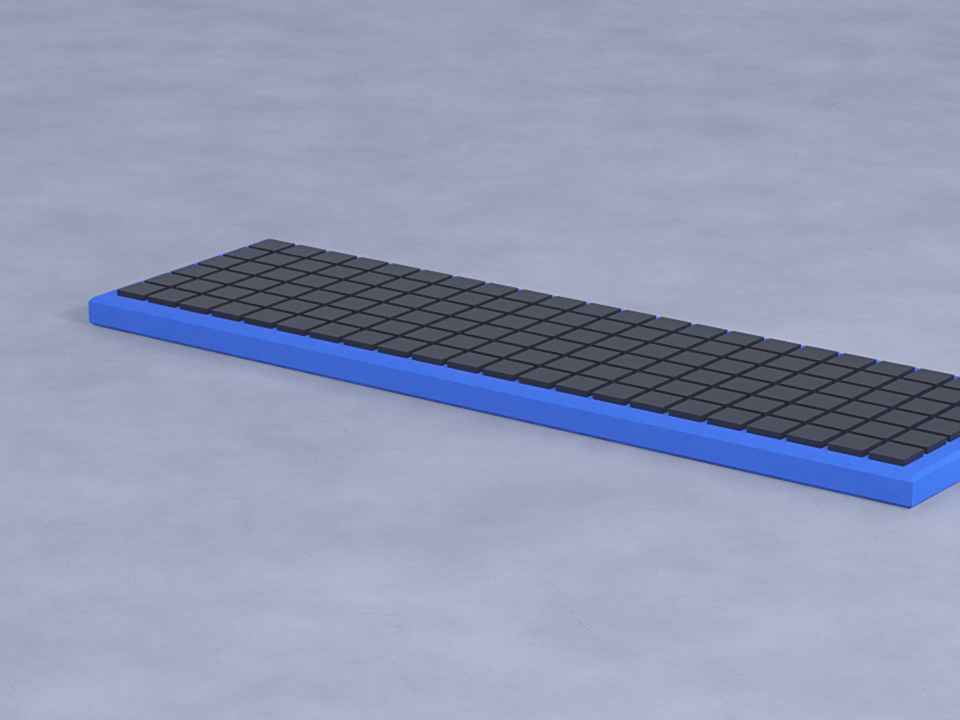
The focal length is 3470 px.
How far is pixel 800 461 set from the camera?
1.39 meters

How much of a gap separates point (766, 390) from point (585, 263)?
269 mm

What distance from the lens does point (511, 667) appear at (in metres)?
1.21

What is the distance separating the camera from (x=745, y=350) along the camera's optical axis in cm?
151.4

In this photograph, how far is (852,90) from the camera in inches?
81.85

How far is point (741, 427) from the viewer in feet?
4.65

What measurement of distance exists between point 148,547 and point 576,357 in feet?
0.84

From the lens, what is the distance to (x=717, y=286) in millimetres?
1672

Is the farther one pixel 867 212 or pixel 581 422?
pixel 867 212

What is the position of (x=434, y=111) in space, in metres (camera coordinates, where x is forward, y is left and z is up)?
(2.027, 0.027, 0.145)

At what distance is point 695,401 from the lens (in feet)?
4.74

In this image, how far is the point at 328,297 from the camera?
1.59 metres

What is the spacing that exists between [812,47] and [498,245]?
51.5 centimetres

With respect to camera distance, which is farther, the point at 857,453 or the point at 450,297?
the point at 450,297

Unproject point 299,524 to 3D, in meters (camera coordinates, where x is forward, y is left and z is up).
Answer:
(1.351, 0.070, -0.064)

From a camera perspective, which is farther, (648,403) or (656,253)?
(656,253)

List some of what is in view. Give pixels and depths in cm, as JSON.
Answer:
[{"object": "keyboard", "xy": [564, 366], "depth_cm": 149.1}]

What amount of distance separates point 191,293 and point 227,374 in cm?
7.5
